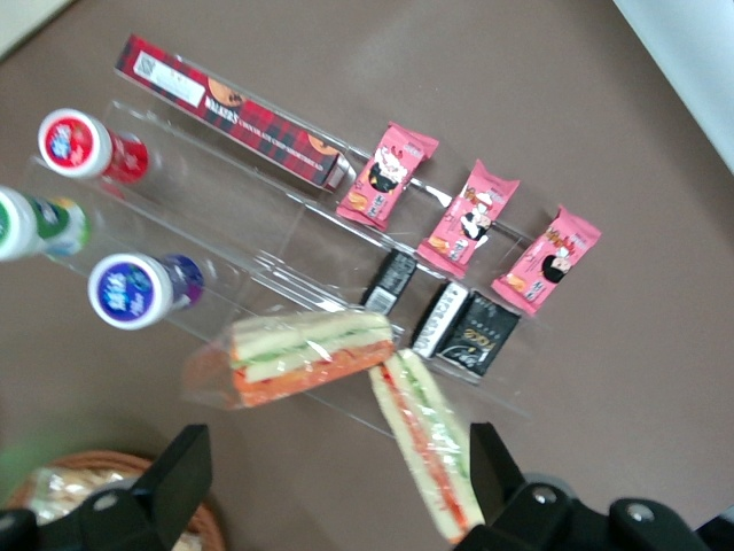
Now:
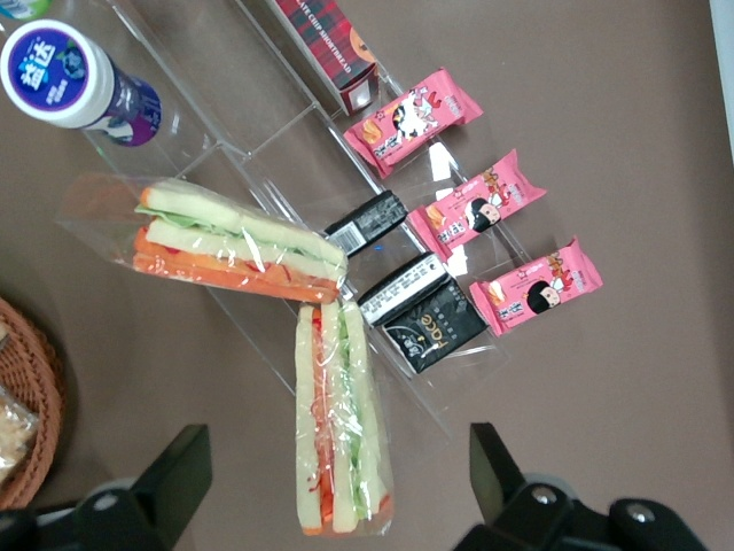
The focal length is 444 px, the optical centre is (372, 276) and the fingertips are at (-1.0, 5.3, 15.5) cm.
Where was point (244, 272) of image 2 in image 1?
[320, 369]
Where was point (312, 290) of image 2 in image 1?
[373, 355]
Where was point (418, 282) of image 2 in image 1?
[449, 310]
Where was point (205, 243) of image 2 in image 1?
[286, 364]
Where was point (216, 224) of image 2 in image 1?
[286, 347]
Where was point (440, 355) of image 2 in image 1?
[493, 354]
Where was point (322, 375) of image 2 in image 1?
[410, 418]
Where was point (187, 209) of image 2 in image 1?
[265, 348]
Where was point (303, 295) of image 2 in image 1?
[368, 362]
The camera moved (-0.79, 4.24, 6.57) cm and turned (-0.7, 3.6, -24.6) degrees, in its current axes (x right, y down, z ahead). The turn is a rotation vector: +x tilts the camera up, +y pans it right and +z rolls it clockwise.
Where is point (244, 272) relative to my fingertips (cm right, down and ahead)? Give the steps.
In image 1: (320, 369)
Lens distortion: small
Corrected for the turn = (320, 369) rotated by (0.7, -3.6, 24.6) degrees = (259, 328)
Parallax in y = 328 - 272 = 56 px
Pixels from centre = 328 - 276 = 52 px
Depth = (focal length * move down - pixels from centre * move ahead) / parallax = (444 * 4.24 - 52 * 6.57) / 56 = (1882.56 - 341.64) / 56 = 1540.92 / 56 = 27.5 cm
Right of the camera = (x - centre x) * depth / focal length = (244 - 372) * 27.5 / 444 = -7.9 cm
Down from the camera = (y - centre y) * depth / focal length = (272 - 276) * 27.5 / 444 = -0.2 cm
From the fingertips = (right, down, depth) - fingertips = (-7.9, -0.2, 27.5) - (-1.0, 5.3, 15.5) = (-6.9, -5.5, 12.0) cm
Between the fingers? no
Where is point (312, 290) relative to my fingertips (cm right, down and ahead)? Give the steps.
In image 1: (373, 355)
Lens distortion: small
Corrected for the turn = (373, 355) rotated by (0.7, -3.6, 24.6) degrees = (314, 337)
Parallax in y = 337 - 290 = 47 px
Pixels from centre = 337 - 276 = 61 px
Depth = (focal length * move down - pixels from centre * move ahead) / parallax = (444 * 4.24 - 61 * 6.57) / 47 = (1882.56 - 400.77) / 47 = 1481.79 / 47 = 31.5 cm
Right of the camera = (x - centre x) * depth / focal length = (312 - 372) * 31.5 / 444 = -4.3 cm
Down from the camera = (y - centre y) * depth / focal length = (290 - 276) * 31.5 / 444 = 1.0 cm
From the fingertips = (right, down, depth) - fingertips = (-4.3, 1.0, 31.5) - (-1.0, 5.3, 15.5) = (-3.3, -4.3, 16.0) cm
Between the fingers? no
